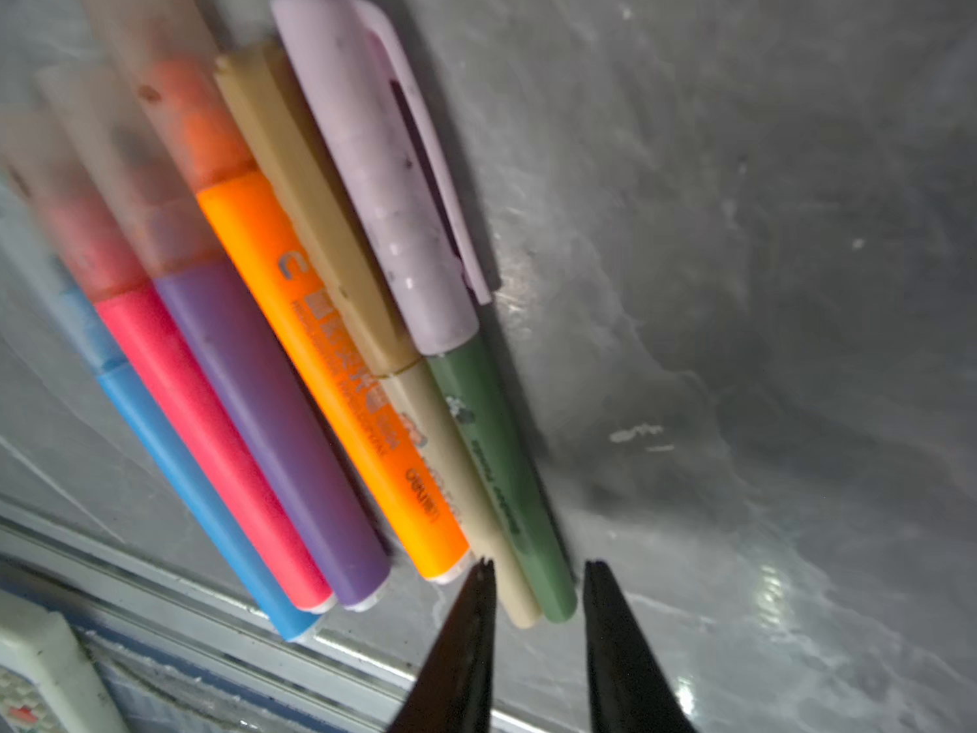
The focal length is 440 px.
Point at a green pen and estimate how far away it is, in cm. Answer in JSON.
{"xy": [340, 39], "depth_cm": 6.6}
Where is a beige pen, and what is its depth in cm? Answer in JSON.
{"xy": [257, 79], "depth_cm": 6.8}
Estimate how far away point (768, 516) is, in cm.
9.8
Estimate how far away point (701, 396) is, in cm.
8.9
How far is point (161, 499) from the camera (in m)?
0.149
